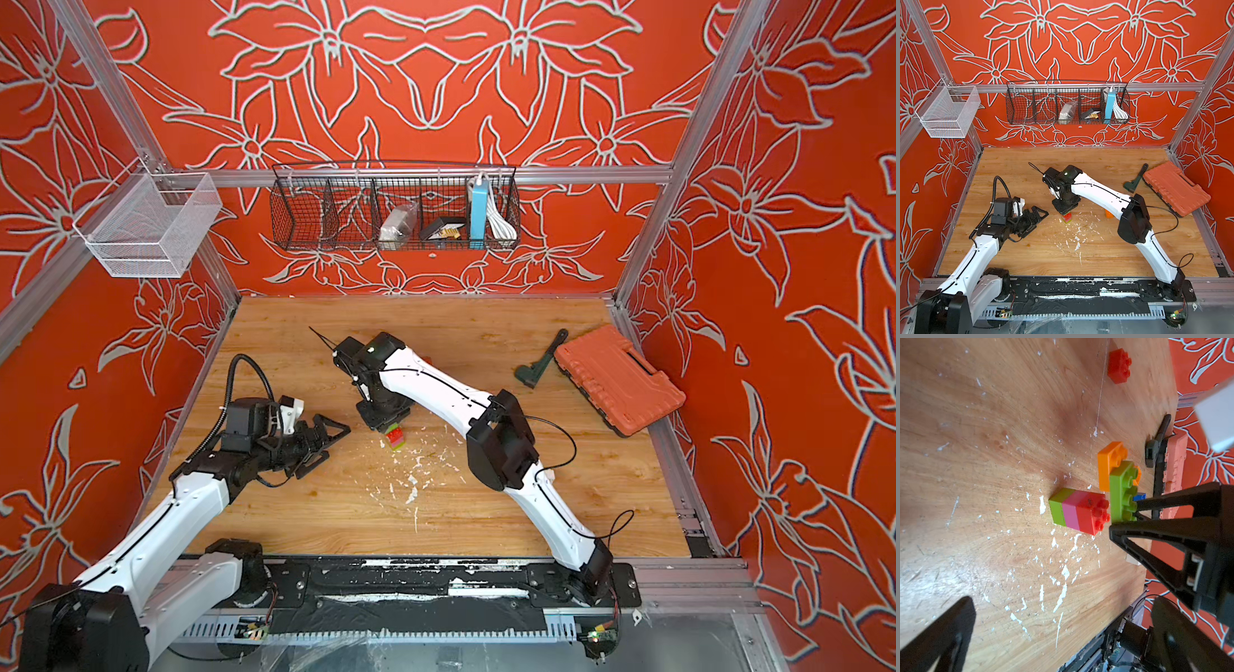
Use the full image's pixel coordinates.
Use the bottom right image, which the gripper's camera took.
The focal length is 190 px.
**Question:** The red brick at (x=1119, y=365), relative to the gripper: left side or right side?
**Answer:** Right

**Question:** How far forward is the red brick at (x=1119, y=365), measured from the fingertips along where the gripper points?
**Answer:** Around 27 cm

